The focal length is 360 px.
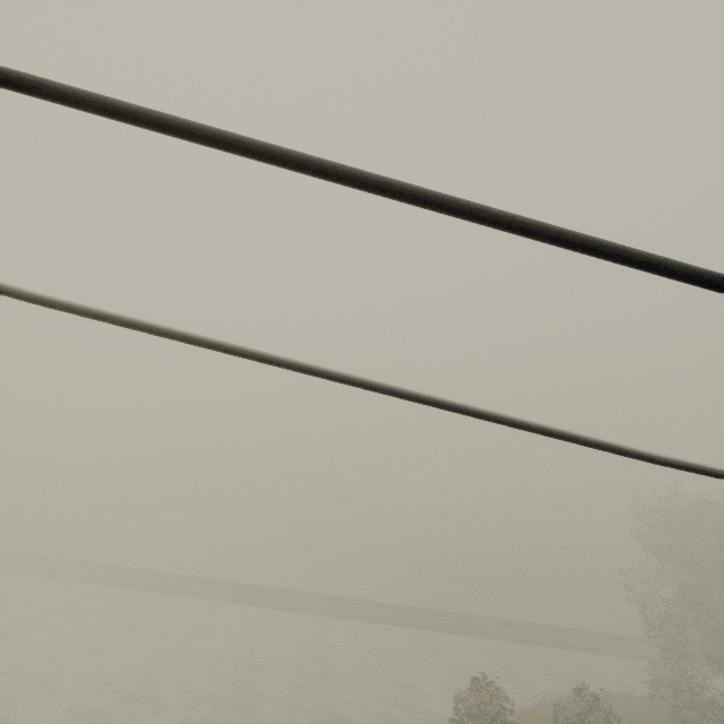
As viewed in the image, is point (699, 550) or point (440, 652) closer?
point (699, 550)

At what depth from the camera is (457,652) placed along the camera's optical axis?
106 ft

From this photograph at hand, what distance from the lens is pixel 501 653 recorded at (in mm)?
33656

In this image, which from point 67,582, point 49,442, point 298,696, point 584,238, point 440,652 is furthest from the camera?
point 49,442

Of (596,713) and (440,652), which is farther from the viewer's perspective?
(440,652)

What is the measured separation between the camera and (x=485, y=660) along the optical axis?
31375 millimetres

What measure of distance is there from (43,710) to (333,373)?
86.0 ft

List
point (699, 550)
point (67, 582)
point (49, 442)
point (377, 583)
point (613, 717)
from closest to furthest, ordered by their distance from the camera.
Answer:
point (613, 717), point (699, 550), point (67, 582), point (377, 583), point (49, 442)

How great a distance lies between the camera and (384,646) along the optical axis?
31156mm

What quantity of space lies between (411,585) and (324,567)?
616 inches

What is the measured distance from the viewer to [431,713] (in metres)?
21.5

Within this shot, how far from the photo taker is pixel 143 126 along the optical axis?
43.4 inches

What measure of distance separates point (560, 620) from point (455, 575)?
25.0 meters

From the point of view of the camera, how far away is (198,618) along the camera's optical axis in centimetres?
3169

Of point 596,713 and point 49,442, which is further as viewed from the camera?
point 49,442

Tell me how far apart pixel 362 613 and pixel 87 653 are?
23676 mm

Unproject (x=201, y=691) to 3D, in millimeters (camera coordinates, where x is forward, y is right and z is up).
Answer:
(20297, -8975, -18489)
